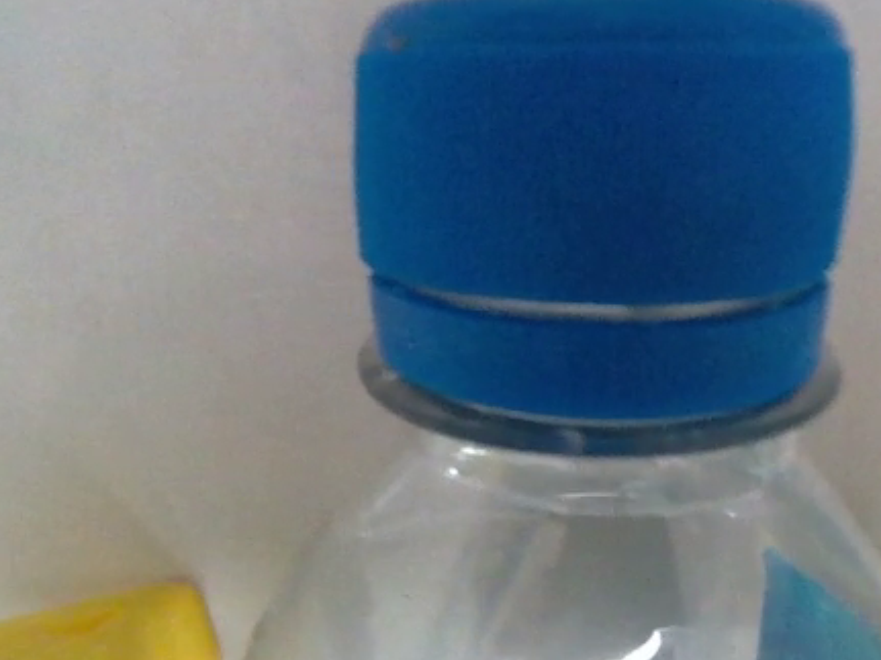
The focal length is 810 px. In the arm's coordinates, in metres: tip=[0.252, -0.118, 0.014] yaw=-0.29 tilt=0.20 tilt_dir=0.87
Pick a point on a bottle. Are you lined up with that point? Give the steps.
Bottle: pixel (604, 597)
Where the gripper would land: (529, 614)
Gap right in the picture ≈ 0.006 m
Gap up in the picture ≈ 0.010 m
Picture right, in the arm's axes = (cos(yaw), sin(yaw)) = (cos(-0.29), sin(-0.29)) = (0.958, -0.286)
Picture up, in the arm's axes = (-sin(yaw), cos(yaw)) = (0.286, 0.958)
Move = gap right · picture right + gap up · picture up = 0.006 · (0.958, -0.286) + 0.010 · (0.286, 0.958) = (0.009, 0.008) m
New position = tip + move = (0.252, -0.118) + (0.009, 0.008) = (0.261, -0.110) m
Length of the move = √(0.009² + 0.008²) = 0.012 m
Lined up (within 0.02 m)? 0.012 < 0.02, so yes
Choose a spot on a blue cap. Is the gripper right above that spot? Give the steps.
Blue cap: pixel (604, 172)
Where the gripper would land: (529, 614)
Gap right in the picture ≈ 0.006 m
Gap up in the picture ≈ 0.052 m
Picture right, in the arm's axes = (cos(yaw), sin(yaw)) = (cos(-0.29), sin(-0.29)) = (0.958, -0.286)
Picture up, in the arm's axes = (-sin(yaw), cos(yaw)) = (0.286, 0.958)
Move = gap right · picture right + gap up · picture up = 0.006 · (0.958, -0.286) + 0.052 · (0.286, 0.958) = (0.021, 0.048) m
New position = tip + move = (0.252, -0.118) + (0.021, 0.048) = (0.273, -0.070) m
Length of the move = √(0.021² + 0.048²) = 0.052 m
Lined up (within 0.02 m)? 0.052 ≥ 0.02, so no
